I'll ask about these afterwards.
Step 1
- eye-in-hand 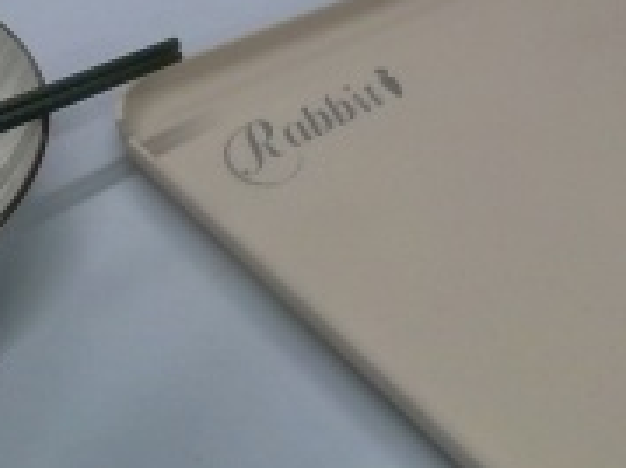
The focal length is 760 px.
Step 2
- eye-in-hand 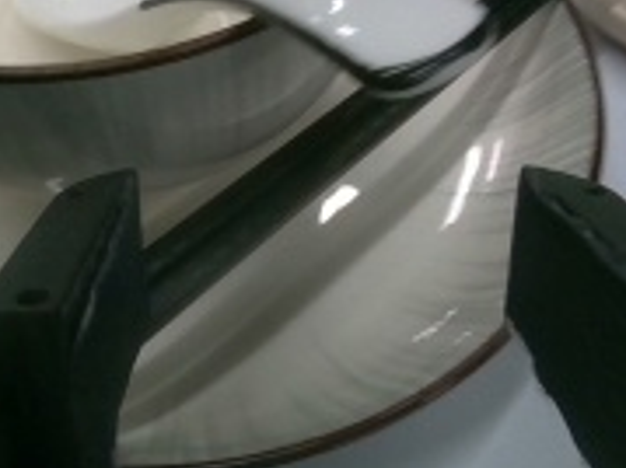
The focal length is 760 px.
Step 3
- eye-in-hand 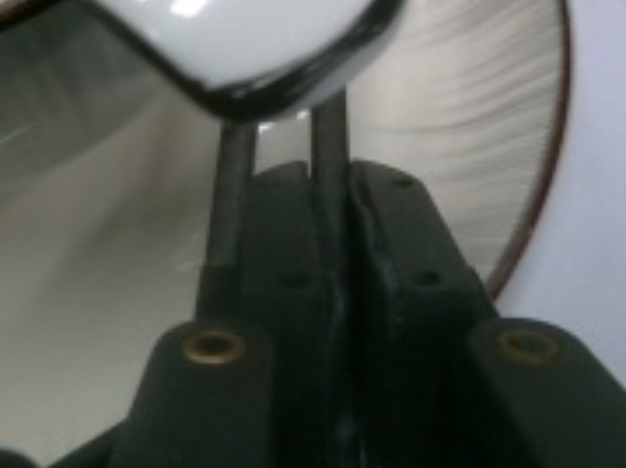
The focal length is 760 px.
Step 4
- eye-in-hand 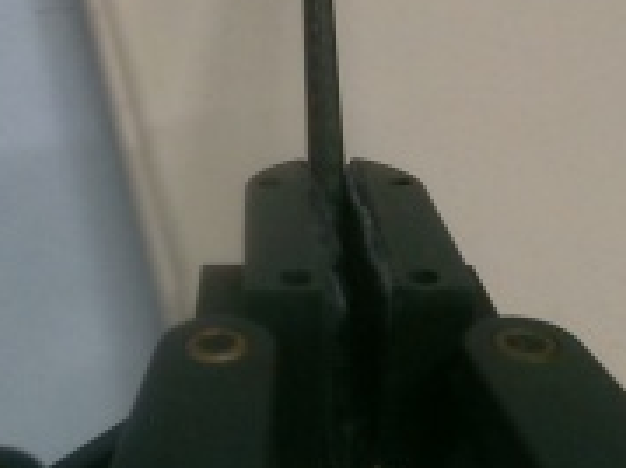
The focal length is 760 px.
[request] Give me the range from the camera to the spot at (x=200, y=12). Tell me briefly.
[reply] Looks like 156 mm.
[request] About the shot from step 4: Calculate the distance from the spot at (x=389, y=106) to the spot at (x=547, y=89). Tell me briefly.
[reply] It comes to 45 mm.
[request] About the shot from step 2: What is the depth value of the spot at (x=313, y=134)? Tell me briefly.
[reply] 141 mm from the camera.
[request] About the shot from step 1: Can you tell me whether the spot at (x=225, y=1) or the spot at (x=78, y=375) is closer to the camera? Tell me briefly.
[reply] The spot at (x=78, y=375) is the nearer one.
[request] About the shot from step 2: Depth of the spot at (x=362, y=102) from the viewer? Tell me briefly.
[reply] Approximately 145 mm.
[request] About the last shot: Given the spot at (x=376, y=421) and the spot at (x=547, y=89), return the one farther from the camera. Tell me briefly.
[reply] It's the spot at (x=547, y=89).
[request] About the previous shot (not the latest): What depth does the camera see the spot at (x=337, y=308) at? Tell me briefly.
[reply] About 88 mm from the camera.
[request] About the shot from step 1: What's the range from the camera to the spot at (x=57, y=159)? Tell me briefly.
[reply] 260 mm or so.
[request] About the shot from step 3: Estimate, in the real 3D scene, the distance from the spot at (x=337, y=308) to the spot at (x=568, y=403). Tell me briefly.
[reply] Roughly 28 mm.
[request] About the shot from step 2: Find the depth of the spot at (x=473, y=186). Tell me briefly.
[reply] The spot at (x=473, y=186) sits about 170 mm away.
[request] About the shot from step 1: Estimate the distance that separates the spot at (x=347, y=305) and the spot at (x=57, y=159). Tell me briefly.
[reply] Best guess: 113 mm.
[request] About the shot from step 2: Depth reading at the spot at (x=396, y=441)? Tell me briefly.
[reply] The depth is 150 mm.
